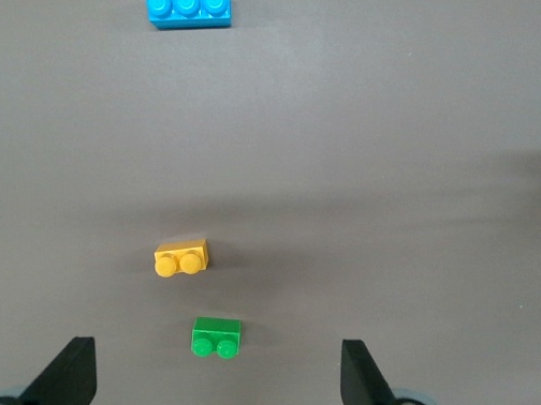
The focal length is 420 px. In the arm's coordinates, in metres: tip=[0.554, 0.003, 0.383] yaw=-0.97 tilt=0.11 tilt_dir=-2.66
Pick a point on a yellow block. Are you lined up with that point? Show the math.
Yellow block: pixel (175, 256)
Going straight down, the gripper lands at: (243, 179)
Offset right in the picture ≈ -0.087 m
Offset up in the picture ≈ -0.090 m
Picture right, in the arm's axes = (cos(yaw), sin(yaw)) = (cos(-0.97), sin(-0.97)) = (0.565, -0.825)
Picture up, in the arm's axes = (-sin(yaw), cos(yaw)) = (0.825, 0.565)
Move = offset right · picture right + offset up · picture up = -0.087 · (0.565, -0.825) + (-0.090) · (0.825, 0.565) = (-0.123, 0.021) m
Goal = tip + move = (0.554, 0.003) + (-0.123, 0.021) = (0.431, 0.024) m
Length of the move = √((-0.123)² + 0.021²) = 0.125 m
Lined up (within 0.02 m)? 0.125 ≥ 0.02, so no
